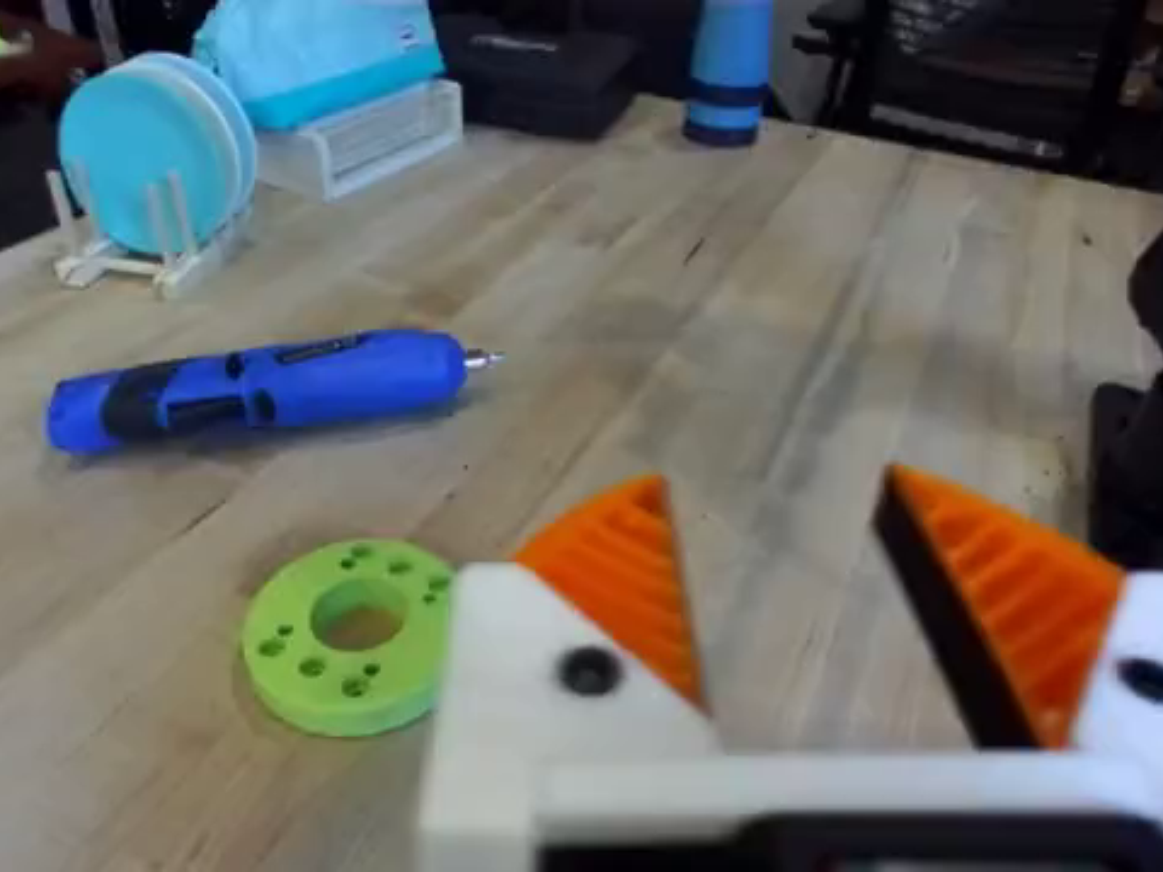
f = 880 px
The overall length of the screwdriver works out to 0.225 m.
The camera is separated from the disc by 0.358 m.
A grasp on the screwdriver requires a jaw opening of about 0.042 m.
The distance from the camera to the screwdriver is 0.439 m.
